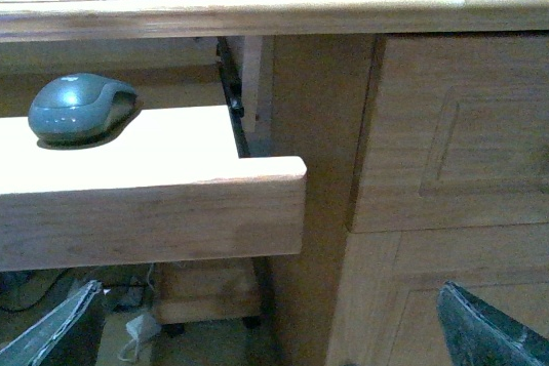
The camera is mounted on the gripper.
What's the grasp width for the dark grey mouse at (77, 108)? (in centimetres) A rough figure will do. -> 8 centimetres
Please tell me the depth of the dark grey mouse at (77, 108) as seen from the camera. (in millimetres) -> 262 millimetres
